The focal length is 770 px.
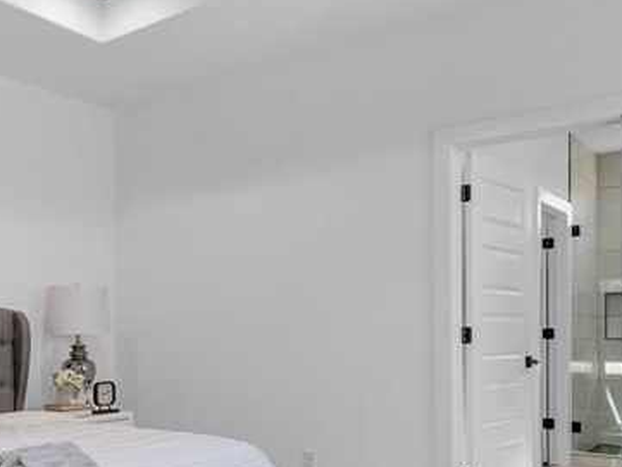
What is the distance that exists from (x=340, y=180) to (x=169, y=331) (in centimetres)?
152

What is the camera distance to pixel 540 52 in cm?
376

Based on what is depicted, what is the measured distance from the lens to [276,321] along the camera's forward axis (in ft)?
14.5

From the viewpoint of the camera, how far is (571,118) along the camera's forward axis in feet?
12.0

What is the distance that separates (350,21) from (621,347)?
407 centimetres

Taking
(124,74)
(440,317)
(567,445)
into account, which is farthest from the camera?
(567,445)

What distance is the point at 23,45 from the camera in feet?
13.5

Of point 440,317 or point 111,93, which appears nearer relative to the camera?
point 440,317

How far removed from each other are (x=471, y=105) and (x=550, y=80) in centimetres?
38

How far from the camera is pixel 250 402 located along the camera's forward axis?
4.45m

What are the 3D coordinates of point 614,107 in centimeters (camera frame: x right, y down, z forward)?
(127, -51, 355)

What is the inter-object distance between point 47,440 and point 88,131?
259 centimetres

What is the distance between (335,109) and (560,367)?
3.28 metres

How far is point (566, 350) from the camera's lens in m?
6.42

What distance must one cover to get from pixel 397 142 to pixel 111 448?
2.18 meters

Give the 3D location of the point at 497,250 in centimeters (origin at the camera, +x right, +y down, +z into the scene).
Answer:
(99, 12, 432)

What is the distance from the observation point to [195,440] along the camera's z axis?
3.10 meters

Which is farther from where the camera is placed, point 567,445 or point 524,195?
point 567,445

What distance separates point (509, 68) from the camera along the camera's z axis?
12.6 feet

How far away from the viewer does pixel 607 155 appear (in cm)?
748

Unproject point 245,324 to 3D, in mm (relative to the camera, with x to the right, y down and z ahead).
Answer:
(-403, 556, 4532)

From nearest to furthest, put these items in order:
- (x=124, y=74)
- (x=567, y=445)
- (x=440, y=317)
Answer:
1. (x=440, y=317)
2. (x=124, y=74)
3. (x=567, y=445)
